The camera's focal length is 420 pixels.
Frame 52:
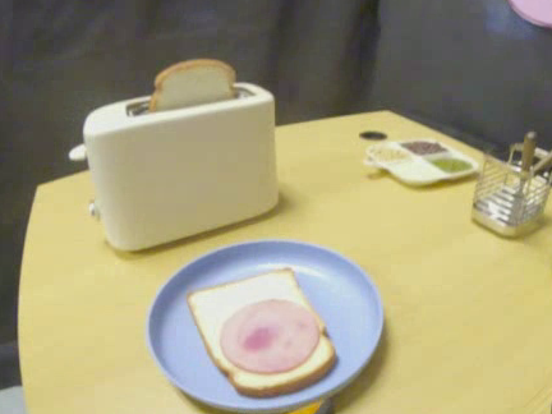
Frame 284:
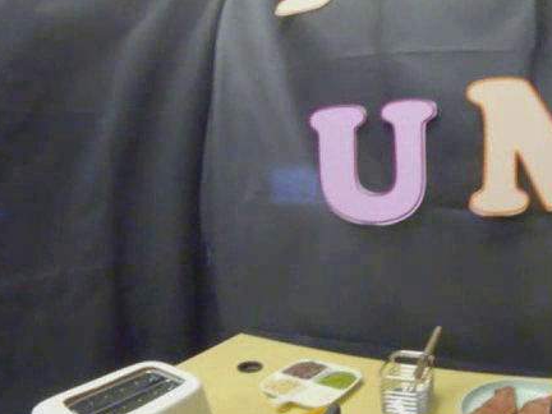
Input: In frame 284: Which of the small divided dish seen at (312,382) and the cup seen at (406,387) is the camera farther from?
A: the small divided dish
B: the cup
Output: A
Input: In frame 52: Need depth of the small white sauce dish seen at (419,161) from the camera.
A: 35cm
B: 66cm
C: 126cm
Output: B
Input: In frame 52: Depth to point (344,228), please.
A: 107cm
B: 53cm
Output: B
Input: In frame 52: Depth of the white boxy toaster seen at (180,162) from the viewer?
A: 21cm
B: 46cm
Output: B
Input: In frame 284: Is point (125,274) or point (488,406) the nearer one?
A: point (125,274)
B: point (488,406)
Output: B
